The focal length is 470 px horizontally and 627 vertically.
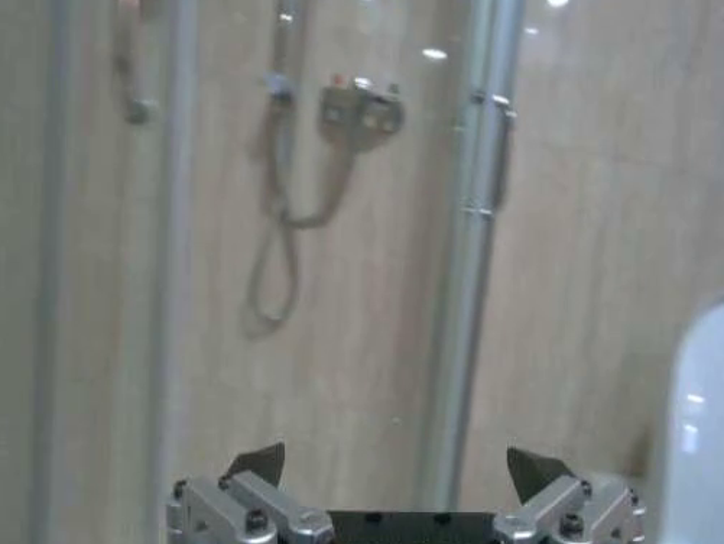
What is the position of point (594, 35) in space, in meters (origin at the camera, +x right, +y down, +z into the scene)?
(0.590, -0.446, 1.194)

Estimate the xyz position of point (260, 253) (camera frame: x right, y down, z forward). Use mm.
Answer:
(-257, -35, 1236)

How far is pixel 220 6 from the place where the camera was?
47.59 inches

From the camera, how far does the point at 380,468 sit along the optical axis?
4.086 feet

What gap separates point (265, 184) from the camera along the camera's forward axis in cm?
122.9

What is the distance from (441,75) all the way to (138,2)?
75.8cm

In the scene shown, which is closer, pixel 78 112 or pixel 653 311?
pixel 78 112

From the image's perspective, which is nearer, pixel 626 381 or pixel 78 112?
pixel 78 112

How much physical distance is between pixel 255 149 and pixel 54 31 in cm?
45.0

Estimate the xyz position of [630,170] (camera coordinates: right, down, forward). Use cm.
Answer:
(69.8, -19.7, 120.9)

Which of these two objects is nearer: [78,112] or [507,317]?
[78,112]

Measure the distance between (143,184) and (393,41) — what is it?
0.692 meters

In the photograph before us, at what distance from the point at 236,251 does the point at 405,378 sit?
505mm

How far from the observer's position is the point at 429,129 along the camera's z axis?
121.8cm

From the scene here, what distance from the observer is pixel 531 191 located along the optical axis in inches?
47.94

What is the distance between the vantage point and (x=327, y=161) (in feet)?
4.014

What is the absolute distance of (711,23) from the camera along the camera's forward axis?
3.881ft

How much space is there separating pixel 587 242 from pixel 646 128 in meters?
0.261

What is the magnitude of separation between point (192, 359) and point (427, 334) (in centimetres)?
61.7

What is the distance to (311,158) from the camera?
4.016 feet

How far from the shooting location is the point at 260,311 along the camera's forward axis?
4.072 feet
